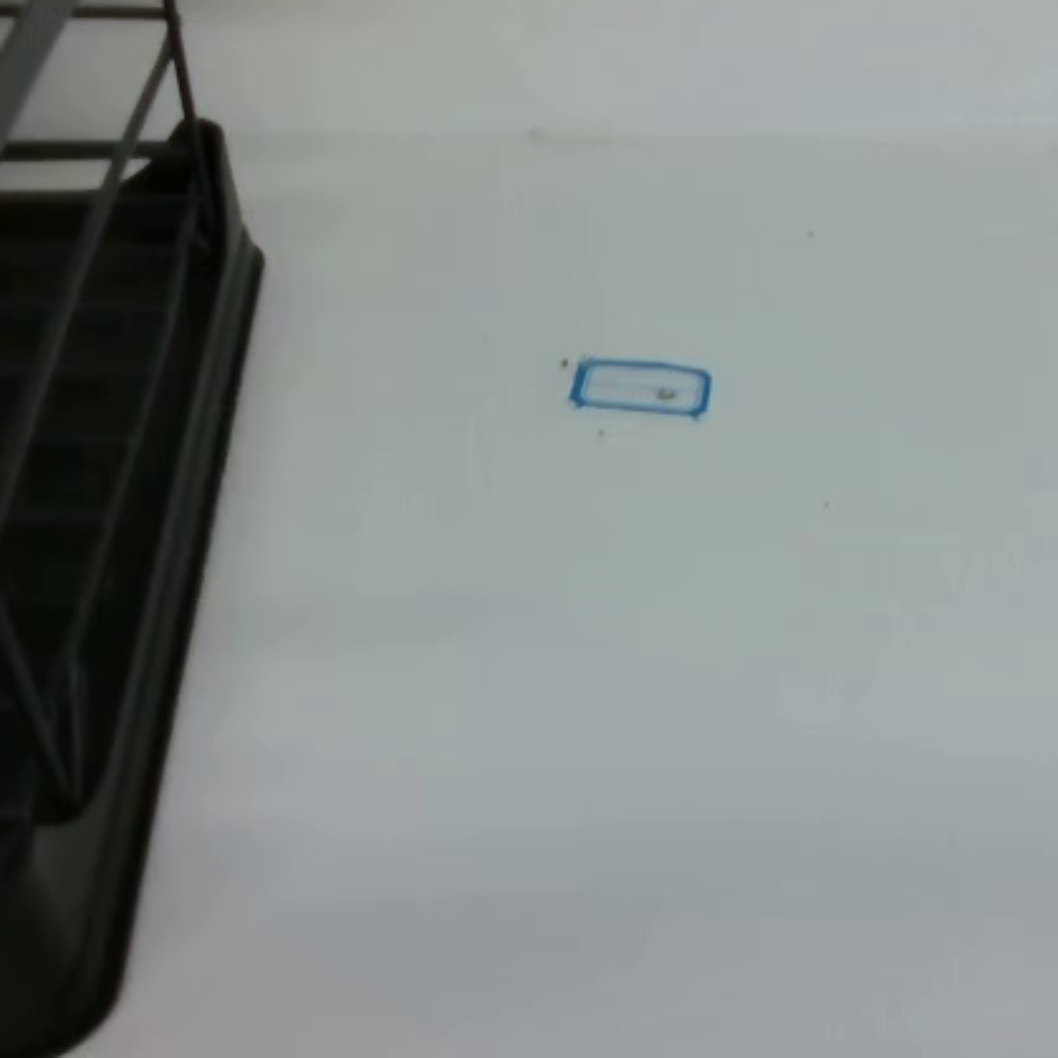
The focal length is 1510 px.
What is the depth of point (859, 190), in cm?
49.9
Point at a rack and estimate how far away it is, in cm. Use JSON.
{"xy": [26, 574], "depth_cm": 32.6}
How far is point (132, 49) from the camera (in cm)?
50.3
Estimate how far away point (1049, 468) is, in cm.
39.6
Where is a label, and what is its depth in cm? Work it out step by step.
Pixel: (637, 390)
Edges: (574, 380), (710, 393)
Apparent span = sqrt((710 - 574)^2 + (393 - 380)^2) = 137 px
True span: about 3.8 cm
Depth = focal length * true span / apparent span = 1510 * 3.8 / 137 = 41.9 cm
